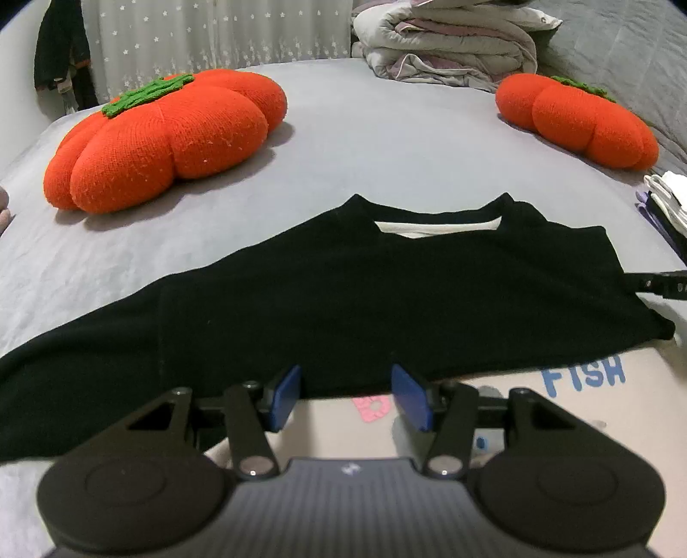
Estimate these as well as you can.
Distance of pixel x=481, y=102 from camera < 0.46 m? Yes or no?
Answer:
no
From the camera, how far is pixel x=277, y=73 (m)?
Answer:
0.816
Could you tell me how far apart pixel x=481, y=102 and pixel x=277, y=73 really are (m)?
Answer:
0.625
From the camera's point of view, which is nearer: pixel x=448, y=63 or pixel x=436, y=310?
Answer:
pixel x=436, y=310
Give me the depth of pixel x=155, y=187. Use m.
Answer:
0.283
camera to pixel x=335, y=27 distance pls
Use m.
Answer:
1.596
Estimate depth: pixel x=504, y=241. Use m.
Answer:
0.244
